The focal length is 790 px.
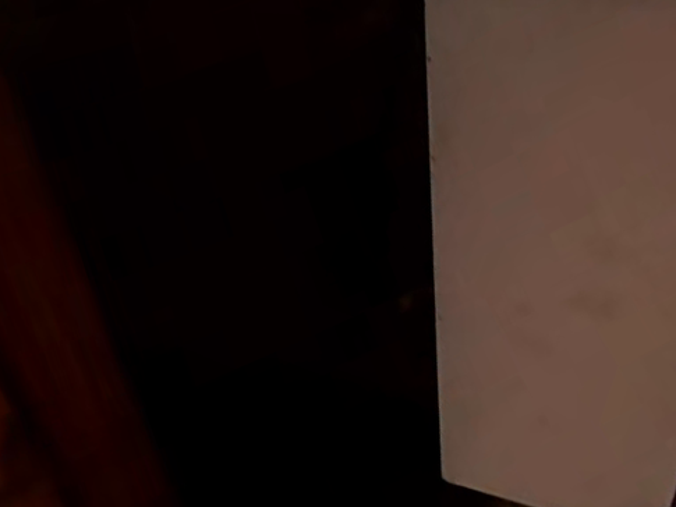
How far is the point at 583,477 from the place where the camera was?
0.481m

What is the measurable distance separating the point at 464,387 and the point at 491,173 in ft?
0.520

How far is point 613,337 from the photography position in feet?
1.290

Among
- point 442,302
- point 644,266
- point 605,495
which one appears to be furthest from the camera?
point 605,495

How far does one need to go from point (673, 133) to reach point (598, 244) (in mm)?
69

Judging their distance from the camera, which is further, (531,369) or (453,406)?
(453,406)

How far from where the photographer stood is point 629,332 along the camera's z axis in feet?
1.269

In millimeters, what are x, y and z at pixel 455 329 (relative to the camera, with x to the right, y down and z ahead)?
(65, 42, 436)

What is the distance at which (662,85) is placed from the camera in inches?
11.59

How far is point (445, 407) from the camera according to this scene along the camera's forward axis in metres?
0.488

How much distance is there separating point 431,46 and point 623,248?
0.125 meters

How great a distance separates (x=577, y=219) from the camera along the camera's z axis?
13.93 inches

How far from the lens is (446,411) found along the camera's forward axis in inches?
19.32

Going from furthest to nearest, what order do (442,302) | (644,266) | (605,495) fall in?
(605,495)
(442,302)
(644,266)

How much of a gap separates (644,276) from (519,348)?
9.2 cm

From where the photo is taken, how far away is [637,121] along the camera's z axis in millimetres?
311

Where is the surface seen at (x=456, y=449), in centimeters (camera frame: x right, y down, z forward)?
(7.7, 12.6, 51.1)

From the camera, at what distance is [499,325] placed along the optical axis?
1.376 feet

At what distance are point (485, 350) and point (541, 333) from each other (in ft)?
0.125

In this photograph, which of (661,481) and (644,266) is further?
(661,481)

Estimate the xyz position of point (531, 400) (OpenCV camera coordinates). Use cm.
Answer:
(11.2, 8.5, 45.5)

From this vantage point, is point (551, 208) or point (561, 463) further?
point (561, 463)

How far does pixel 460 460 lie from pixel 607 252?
0.212 metres
